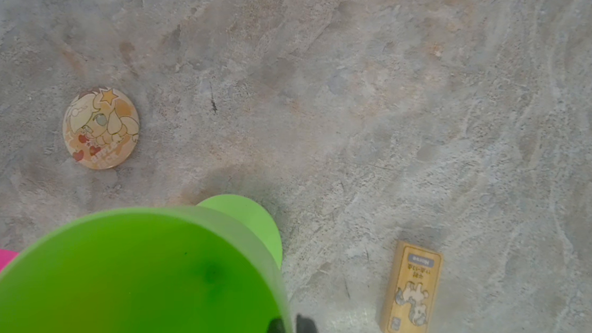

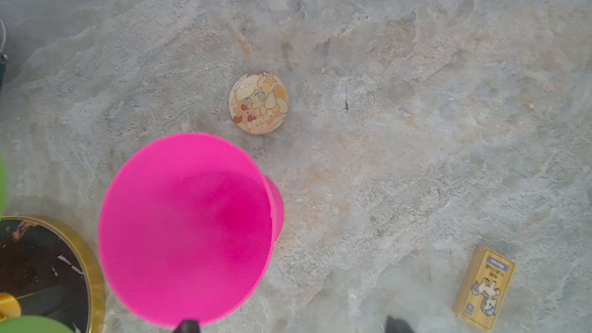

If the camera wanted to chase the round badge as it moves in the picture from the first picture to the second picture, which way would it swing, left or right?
Right.

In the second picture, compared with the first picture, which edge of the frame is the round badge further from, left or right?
Left.

